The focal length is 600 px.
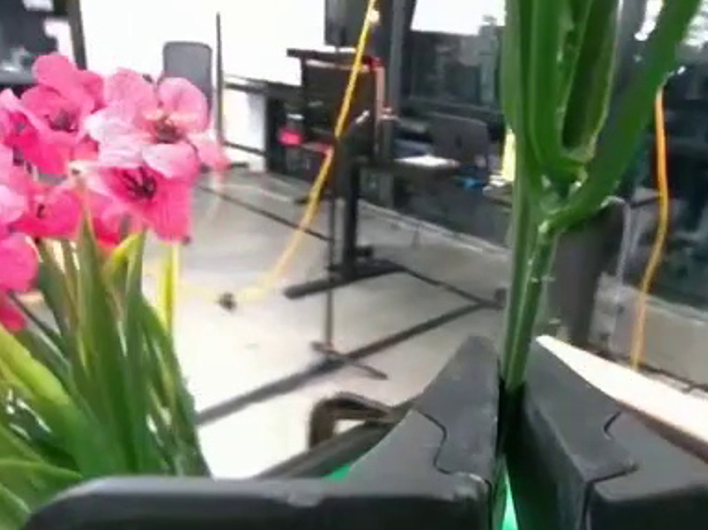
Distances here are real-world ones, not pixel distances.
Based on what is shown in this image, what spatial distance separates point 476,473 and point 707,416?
69.6 cm

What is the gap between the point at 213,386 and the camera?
91.62 inches

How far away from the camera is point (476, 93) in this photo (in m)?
3.469

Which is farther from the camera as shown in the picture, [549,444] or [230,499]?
[549,444]

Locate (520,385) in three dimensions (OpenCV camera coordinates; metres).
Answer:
(0.024, 0.017, 0.085)

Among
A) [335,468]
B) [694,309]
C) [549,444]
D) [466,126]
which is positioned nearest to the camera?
[549,444]

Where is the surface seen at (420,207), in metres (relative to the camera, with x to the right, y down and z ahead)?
(0.445, -0.377, 3.919)

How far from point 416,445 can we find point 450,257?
12.050ft

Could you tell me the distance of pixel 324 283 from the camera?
10.614 ft

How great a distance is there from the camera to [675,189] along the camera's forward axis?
3014 mm

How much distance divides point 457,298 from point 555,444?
10.188ft

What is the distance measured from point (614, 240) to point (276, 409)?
1.410m

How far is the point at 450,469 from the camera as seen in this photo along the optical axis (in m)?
0.061

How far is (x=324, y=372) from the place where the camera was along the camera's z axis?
2424mm

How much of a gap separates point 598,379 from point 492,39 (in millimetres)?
3068

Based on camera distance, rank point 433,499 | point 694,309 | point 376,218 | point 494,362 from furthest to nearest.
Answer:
point 376,218 → point 694,309 → point 494,362 → point 433,499

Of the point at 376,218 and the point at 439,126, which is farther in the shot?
the point at 376,218

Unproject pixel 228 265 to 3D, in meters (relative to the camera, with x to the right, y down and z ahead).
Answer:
(-0.675, -0.001, 3.440)

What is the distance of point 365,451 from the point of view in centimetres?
55.5

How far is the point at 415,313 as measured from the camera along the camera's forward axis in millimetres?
2953

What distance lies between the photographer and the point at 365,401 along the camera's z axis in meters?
0.599

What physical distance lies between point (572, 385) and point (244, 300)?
299.8 centimetres
